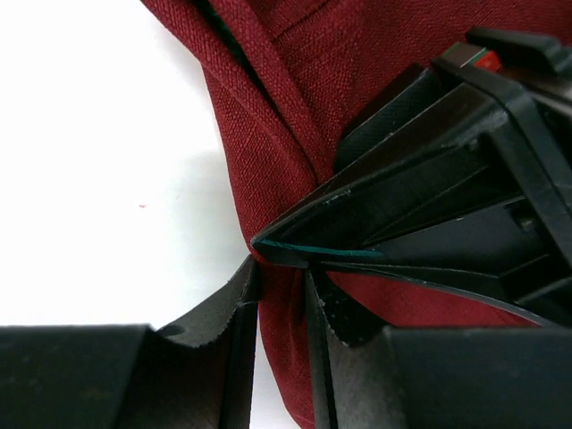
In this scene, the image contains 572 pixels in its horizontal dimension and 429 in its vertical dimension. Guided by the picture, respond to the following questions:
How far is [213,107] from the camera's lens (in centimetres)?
12.4

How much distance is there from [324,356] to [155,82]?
0.334 feet

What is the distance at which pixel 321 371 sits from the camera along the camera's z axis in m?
0.086

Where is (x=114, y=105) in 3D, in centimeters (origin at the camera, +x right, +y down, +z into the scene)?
(-5.7, -3.7, 11.7)

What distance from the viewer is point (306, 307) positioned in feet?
0.476

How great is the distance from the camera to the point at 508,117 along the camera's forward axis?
7.0 centimetres

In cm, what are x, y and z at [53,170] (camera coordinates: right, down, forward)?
(-7.9, -1.5, 11.9)

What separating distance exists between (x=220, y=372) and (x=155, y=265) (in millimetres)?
88

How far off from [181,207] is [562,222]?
0.389ft

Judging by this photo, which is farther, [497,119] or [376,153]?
[376,153]

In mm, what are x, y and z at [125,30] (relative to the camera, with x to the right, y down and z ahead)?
(-51, -59, 111)

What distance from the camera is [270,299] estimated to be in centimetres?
14.3

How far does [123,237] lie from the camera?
133mm

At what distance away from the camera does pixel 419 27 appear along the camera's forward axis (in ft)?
0.435

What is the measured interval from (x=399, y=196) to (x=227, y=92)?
0.223ft

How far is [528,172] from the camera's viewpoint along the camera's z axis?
0.077m

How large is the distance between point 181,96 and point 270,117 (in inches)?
1.27

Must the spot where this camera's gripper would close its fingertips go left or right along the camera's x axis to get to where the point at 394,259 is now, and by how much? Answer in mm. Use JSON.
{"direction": "right", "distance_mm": 37}

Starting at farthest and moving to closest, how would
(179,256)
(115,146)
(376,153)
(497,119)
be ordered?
1. (179,256)
2. (115,146)
3. (376,153)
4. (497,119)

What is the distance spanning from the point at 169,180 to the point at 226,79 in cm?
4.3

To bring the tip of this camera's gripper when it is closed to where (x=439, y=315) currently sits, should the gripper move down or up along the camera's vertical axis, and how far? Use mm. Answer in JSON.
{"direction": "down", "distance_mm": 32}

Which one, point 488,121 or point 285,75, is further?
point 285,75

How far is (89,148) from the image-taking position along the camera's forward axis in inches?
4.71

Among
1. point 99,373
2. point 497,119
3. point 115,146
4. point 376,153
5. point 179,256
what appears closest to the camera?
point 99,373

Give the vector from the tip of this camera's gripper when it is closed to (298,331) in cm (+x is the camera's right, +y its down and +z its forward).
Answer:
(0.8, 2.9, 0.1)

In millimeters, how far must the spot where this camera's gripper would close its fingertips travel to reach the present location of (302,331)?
31

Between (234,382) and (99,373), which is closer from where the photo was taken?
(99,373)
